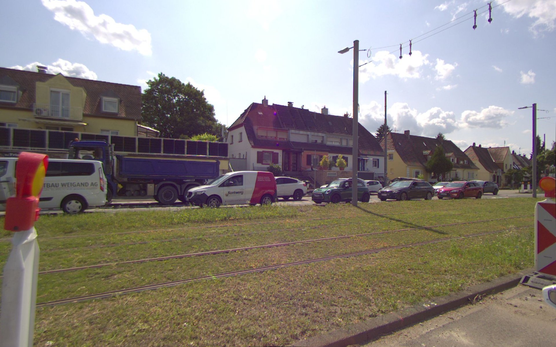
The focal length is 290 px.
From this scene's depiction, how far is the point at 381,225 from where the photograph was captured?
9.11m

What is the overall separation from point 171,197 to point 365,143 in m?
34.3

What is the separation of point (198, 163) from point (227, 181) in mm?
4368

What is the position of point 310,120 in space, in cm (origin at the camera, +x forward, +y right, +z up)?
(4087, 438, 763)

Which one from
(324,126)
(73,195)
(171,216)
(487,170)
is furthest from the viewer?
(487,170)

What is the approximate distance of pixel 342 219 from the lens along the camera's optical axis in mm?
10355

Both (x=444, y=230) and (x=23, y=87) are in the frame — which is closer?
(x=444, y=230)

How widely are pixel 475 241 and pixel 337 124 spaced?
3850 centimetres

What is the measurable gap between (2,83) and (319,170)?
94.8 feet

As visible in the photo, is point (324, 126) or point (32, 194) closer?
point (32, 194)

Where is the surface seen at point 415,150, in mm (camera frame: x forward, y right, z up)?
(51435, 24431, 4372)

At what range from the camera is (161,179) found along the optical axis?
15.8 metres

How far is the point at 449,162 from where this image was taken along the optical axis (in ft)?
155

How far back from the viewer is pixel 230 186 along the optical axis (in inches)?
524

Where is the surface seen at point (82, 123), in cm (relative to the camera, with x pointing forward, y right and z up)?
(2459, -1703, 437)

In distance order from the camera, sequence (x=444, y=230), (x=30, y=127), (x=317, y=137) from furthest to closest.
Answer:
1. (x=317, y=137)
2. (x=30, y=127)
3. (x=444, y=230)

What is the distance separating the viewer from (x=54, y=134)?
772 inches

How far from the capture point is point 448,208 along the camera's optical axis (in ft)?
48.3

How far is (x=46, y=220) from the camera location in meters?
8.23

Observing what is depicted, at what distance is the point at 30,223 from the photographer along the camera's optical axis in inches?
308

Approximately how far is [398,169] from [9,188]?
48289mm

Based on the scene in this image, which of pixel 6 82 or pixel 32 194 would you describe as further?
pixel 6 82

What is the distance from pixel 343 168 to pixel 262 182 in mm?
20674
